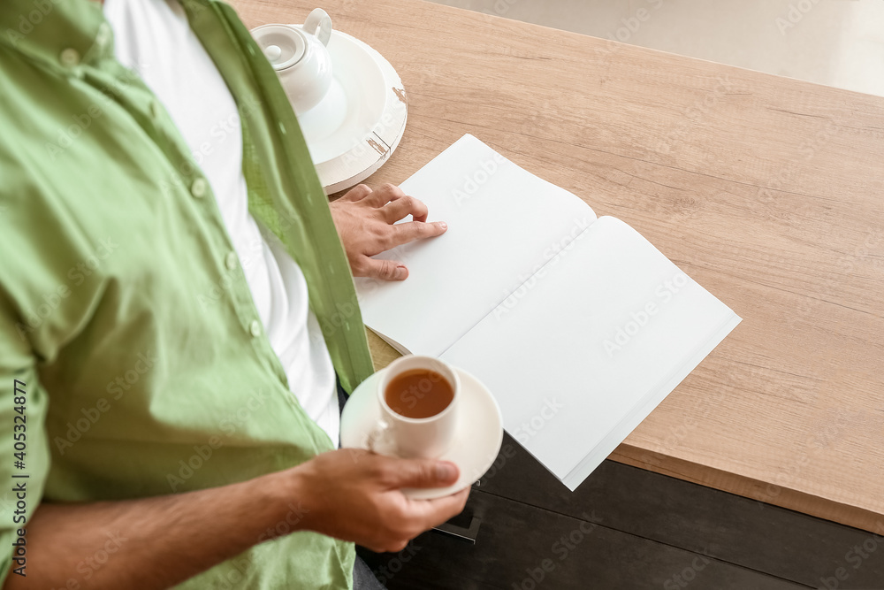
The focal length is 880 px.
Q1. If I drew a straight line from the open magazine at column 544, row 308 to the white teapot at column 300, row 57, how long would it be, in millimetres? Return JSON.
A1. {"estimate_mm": 385}

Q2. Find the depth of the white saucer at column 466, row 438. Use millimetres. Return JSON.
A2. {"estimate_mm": 799}

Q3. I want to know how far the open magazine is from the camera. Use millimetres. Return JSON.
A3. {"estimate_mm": 955}

